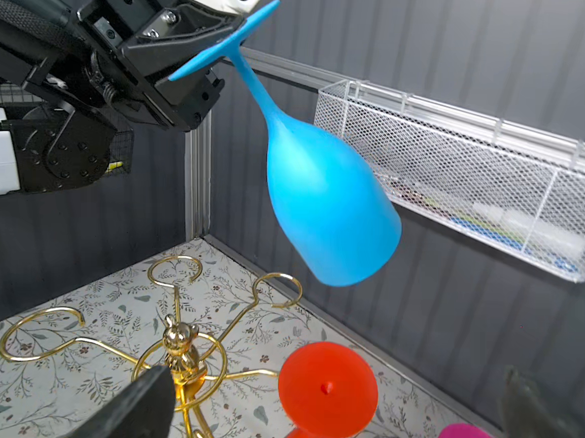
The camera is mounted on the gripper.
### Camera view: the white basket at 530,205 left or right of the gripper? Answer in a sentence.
Relative to the end effector, the white basket at 530,205 falls on the right.

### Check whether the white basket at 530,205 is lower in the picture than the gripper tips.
No.

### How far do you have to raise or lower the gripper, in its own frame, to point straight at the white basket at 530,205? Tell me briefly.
Shift 0.109 meters down.

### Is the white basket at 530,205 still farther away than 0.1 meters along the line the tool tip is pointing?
yes

